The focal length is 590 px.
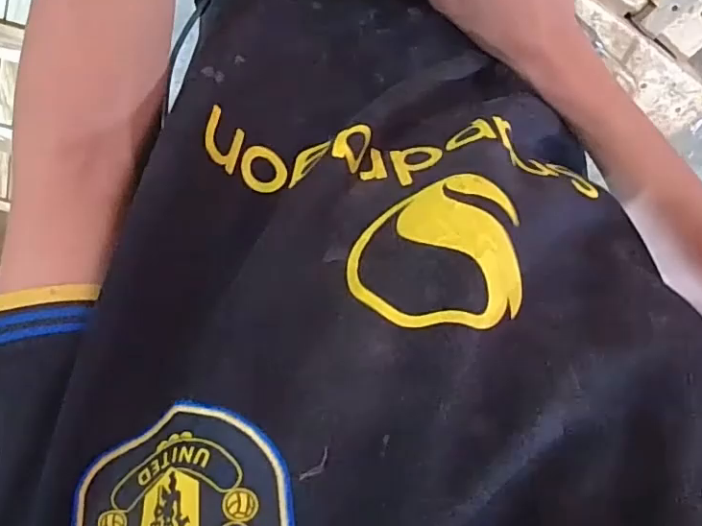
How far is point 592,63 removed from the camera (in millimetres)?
331

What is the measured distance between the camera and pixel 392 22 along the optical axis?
34.2 centimetres

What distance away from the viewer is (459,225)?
20.4 centimetres

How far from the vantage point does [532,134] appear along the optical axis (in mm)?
350

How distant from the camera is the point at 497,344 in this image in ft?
0.583

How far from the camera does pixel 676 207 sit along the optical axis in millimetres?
353

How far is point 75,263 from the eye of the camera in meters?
0.197

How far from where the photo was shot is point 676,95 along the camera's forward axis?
0.655 m

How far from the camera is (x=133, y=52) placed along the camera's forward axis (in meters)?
0.223
